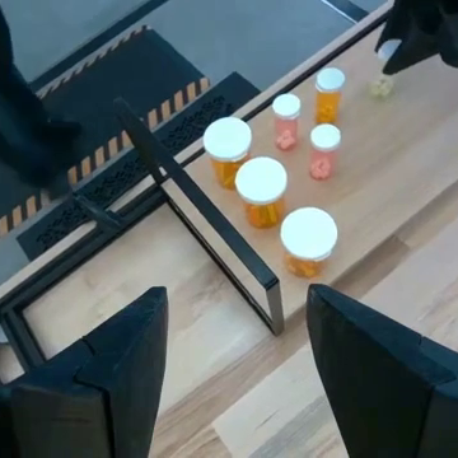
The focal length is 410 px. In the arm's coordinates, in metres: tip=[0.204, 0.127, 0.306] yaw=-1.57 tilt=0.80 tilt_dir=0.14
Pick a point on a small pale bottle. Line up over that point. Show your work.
Small pale bottle: at (382, 87)
Where the gripper would land: (258, 394)
Gap right in the image ≈ 0.153 m
Gap up in the image ≈ 0.306 m
Image right, in the arm's axes = (cos(yaw), sin(yaw)) = (cos(-1.57), sin(-1.57)) = (0.001, -1.000)
Image up, in the arm's axes = (-sin(yaw), cos(yaw)) = (1.000, 0.001)
Move = gap right × image right + gap up × image up = 0.153 × (0.001, -1.000) + 0.306 × (1.000, 0.001) = (0.306, -0.153) m
Target = tip + move = (0.204, 0.127) + (0.306, -0.153) = (0.510, -0.026) m
Length of the move = √(0.306² + (-0.153)²) = 0.342 m
Lined up already (within 0.02 m)? 0.342 ≥ 0.02, so no
